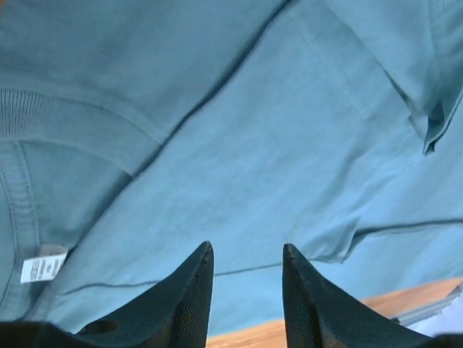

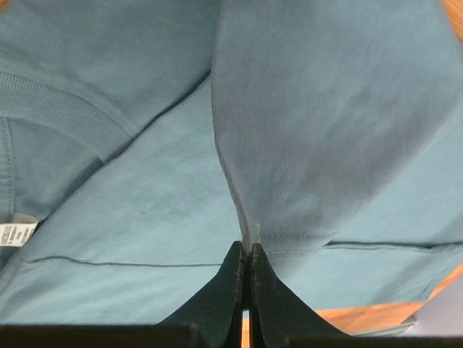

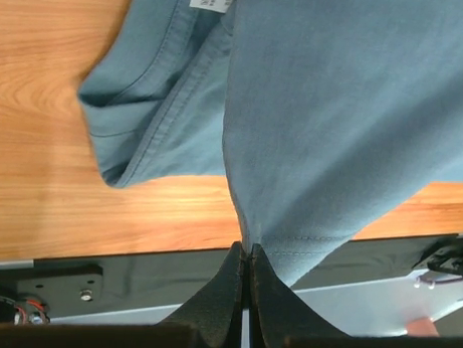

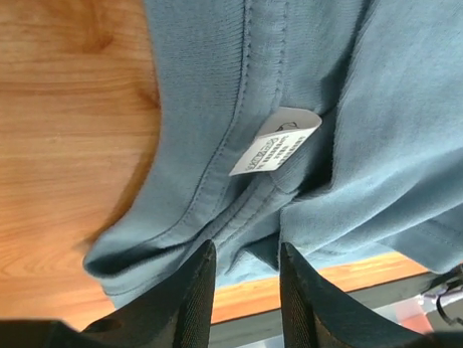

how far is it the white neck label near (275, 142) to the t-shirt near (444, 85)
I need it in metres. Around 0.050 meters.
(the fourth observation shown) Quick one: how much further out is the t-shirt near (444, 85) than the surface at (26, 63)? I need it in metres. Around 0.026 meters.
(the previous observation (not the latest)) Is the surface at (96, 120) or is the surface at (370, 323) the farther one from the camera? The surface at (370, 323).
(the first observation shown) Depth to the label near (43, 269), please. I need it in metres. Around 0.200 meters.
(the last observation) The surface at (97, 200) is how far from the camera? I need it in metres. Around 0.126 meters.
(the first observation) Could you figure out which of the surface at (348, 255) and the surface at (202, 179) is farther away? The surface at (348, 255).
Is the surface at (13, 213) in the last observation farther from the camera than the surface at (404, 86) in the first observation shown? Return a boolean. False
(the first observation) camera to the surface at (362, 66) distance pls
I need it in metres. Around 0.214 meters.
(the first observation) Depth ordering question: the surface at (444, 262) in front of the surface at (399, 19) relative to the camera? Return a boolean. False
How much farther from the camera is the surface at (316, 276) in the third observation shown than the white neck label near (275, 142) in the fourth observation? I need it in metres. 0.385 meters.
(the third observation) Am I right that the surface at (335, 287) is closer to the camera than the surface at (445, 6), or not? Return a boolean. False
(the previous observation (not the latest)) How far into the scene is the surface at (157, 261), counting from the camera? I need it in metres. Around 0.361 meters.
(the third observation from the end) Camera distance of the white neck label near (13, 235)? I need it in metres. Around 0.229 meters.
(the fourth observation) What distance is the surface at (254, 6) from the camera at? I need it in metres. Around 0.076 meters.
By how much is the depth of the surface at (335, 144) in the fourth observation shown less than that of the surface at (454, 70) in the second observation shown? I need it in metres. 0.153 meters.
